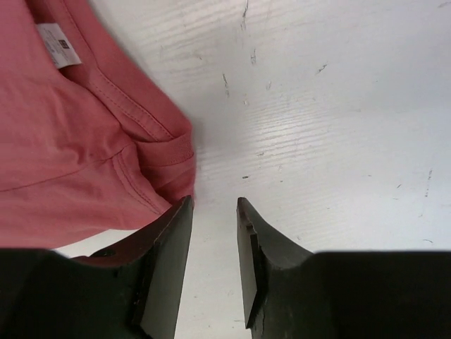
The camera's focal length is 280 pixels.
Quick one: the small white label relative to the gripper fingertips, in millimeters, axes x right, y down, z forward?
(-94, -90, 20)
